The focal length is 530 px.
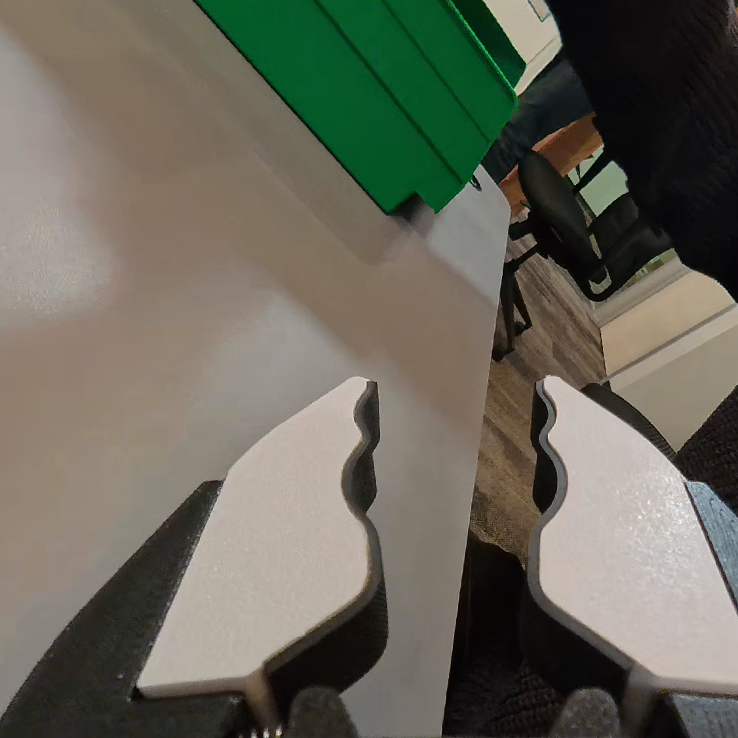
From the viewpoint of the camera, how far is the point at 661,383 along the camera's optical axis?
2.83m

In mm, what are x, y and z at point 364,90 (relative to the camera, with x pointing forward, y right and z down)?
(307, 2, -147)

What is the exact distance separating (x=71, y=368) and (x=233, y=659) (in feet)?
0.36

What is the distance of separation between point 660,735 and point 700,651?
11mm

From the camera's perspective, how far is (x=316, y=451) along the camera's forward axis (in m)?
0.10

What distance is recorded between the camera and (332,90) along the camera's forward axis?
1.030 ft

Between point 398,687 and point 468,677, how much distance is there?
0.11 metres

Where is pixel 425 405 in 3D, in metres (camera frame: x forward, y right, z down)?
(0.256, 0.030, 0.019)

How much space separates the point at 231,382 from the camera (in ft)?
0.60

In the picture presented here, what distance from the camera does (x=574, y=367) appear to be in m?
2.91

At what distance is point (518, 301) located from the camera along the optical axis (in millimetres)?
2400

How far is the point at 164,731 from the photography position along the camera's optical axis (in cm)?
5.9

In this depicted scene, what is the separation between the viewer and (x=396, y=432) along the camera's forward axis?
228 millimetres

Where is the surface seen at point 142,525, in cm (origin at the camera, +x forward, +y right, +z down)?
(13.9, -5.4, 4.0)

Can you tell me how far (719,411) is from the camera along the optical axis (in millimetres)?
282
